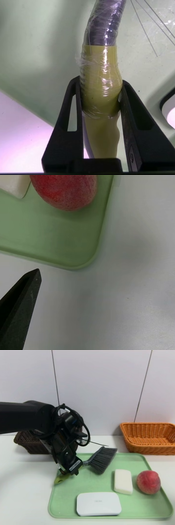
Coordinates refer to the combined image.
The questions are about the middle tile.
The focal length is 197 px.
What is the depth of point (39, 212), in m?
0.247
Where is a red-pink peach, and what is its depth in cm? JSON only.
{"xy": [64, 188], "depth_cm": 18.1}
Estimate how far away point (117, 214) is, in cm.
23.5
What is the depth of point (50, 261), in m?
0.251
